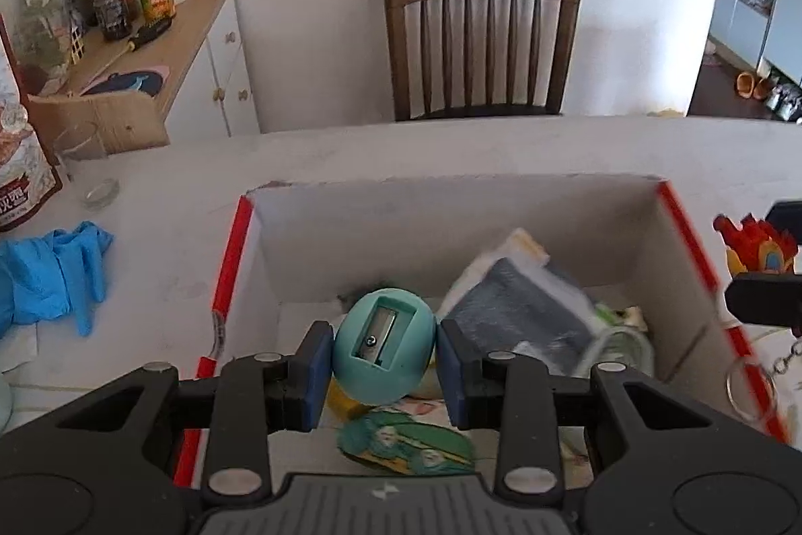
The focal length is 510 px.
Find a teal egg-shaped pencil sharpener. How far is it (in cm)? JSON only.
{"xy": [383, 347], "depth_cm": 14.2}
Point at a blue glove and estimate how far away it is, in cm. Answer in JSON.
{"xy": [43, 276], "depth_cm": 35.2}
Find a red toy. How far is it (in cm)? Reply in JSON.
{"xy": [753, 242], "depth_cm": 14.3}
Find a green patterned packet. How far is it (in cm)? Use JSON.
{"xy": [406, 441], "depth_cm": 24.7}
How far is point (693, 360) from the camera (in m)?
0.25
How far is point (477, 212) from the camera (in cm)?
32.3
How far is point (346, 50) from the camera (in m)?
1.16
